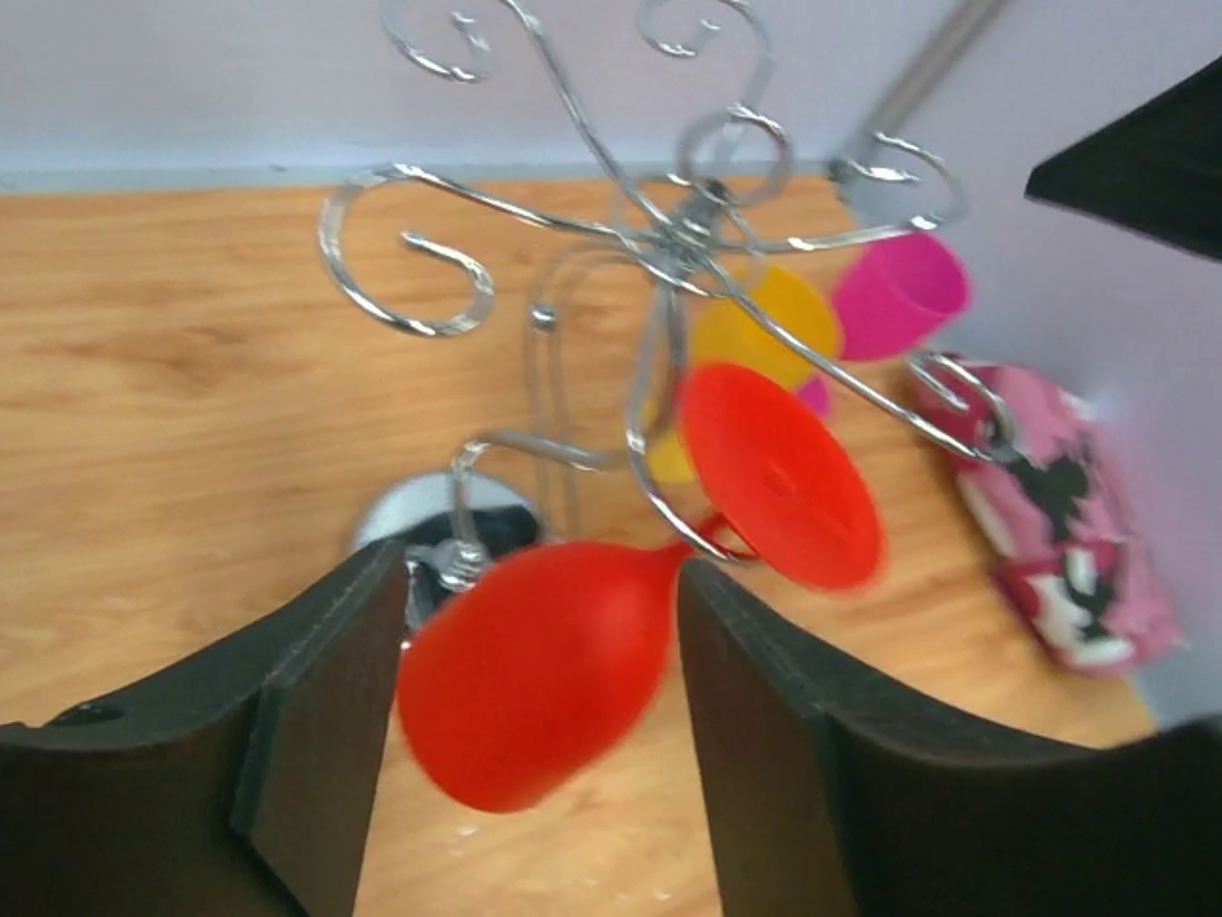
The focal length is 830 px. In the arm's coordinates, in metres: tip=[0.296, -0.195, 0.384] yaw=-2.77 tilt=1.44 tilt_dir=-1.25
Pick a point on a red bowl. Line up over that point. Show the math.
Red bowl: pixel (539, 658)
Spot straight below the gripper: (332, 836)
Offset right in the picture ≈ 0.038 m
Offset up in the picture ≈ 0.025 m
Picture right, in the arm's axes = (cos(yaw), sin(yaw)) = (cos(-2.77), sin(-2.77)) = (-0.932, -0.363)
Picture up, in the arm's axes = (-sin(yaw), cos(yaw)) = (0.363, -0.932)
Move = offset right × picture right + offset up × picture up = 0.038 × (-0.932, -0.363) + 0.025 × (0.363, -0.932) = (-0.026, -0.037) m
New position = tip + move = (0.296, -0.195) + (-0.026, -0.037) = (0.270, -0.232) m
Distance to move = √((-0.026)² + (-0.037)²) = 0.045 m
Lined up before moving (within 0.02 m)? 0.045 ≥ 0.02, so no
